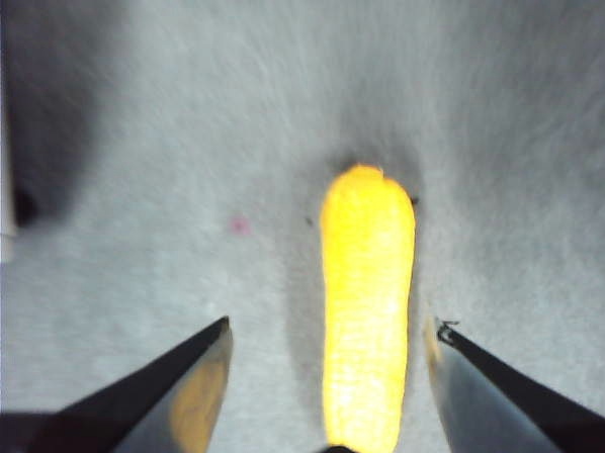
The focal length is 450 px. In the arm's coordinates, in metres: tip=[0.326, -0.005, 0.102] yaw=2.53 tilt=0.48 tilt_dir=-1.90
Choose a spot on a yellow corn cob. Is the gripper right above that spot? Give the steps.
Yellow corn cob: at (367, 212)
Spot straight below the gripper: (350, 314)
Offset right in the picture ≈ 0.007 m
Offset up in the picture ≈ 0.043 m
Picture right, in the arm's axes = (cos(yaw), sin(yaw)) = (cos(2.53), sin(2.53)) = (-0.819, 0.574)
Picture up, in the arm's axes = (-sin(yaw), cos(yaw)) = (-0.574, -0.819)
Move = offset right × picture right + offset up × picture up = 0.007 × (-0.819, 0.574) + 0.043 × (-0.574, -0.819) = (-0.030, -0.031) m
Target = tip + move = (0.326, -0.005) + (-0.030, -0.031) = (0.296, -0.036) m
Length of the move = √((-0.030)² + (-0.031)²) = 0.043 m
Lined up (within 0.02 m)? 0.043 ≥ 0.02, so no
